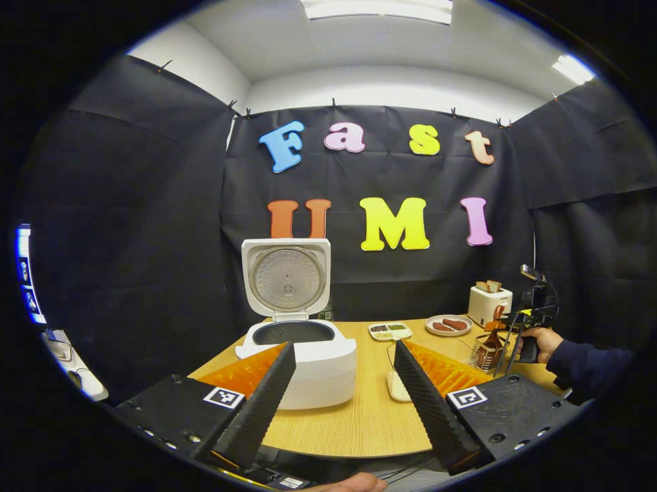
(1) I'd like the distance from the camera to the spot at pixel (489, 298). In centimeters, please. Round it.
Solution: 58 centimeters
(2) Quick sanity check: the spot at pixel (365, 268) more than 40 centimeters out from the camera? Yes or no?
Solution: Yes
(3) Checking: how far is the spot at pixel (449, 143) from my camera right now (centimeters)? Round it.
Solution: 92 centimeters
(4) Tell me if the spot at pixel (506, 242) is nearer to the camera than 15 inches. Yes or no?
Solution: No
